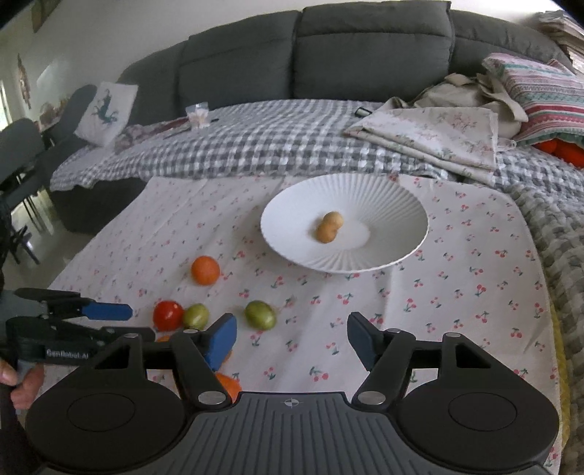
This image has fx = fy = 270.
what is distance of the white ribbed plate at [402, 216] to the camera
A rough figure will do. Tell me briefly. 34 centimetres.
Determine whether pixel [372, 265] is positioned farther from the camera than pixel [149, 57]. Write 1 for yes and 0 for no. 0
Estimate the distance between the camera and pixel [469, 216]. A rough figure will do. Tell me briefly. Close to 34 centimetres.
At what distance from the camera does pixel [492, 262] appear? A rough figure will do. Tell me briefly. Roughly 27 centimetres from the viewpoint.
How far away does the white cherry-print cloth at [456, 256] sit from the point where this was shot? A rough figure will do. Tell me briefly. About 30 centimetres from the camera.
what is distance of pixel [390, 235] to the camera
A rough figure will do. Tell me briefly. Depth: 33 centimetres.
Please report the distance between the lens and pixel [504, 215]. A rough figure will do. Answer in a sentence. Pixel [504, 215] sits about 31 centimetres away.
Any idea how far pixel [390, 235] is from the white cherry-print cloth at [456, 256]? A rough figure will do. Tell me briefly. Around 9 centimetres, point to point.
